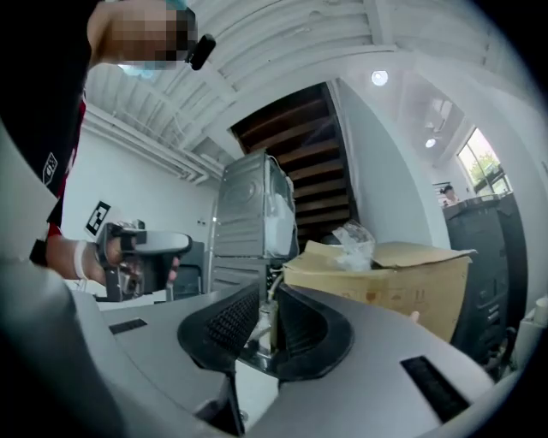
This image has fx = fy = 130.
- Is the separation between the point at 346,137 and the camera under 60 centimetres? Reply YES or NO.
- NO
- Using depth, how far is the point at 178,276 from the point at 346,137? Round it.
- ~275 centimetres
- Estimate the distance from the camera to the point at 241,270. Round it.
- ~72 centimetres
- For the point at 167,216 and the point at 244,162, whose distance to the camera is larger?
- the point at 167,216
